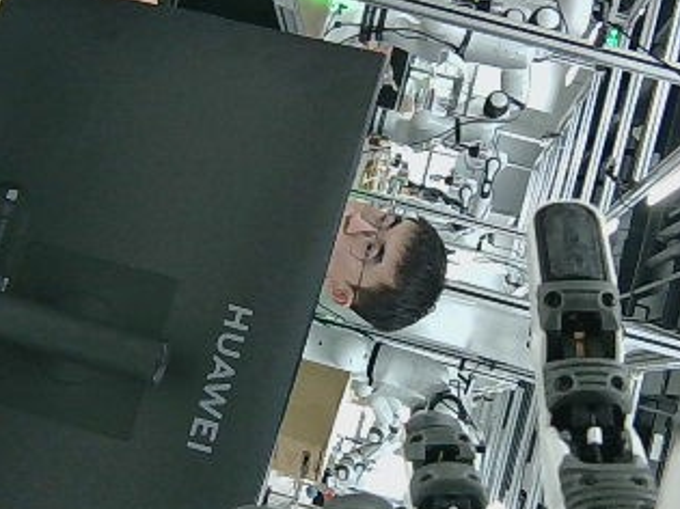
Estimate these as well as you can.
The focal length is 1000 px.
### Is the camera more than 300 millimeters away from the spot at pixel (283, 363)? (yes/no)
yes

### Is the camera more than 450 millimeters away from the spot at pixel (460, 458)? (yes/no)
no

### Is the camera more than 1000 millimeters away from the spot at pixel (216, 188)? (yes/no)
no

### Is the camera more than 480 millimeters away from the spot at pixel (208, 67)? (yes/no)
yes

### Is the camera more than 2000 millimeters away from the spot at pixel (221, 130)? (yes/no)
no

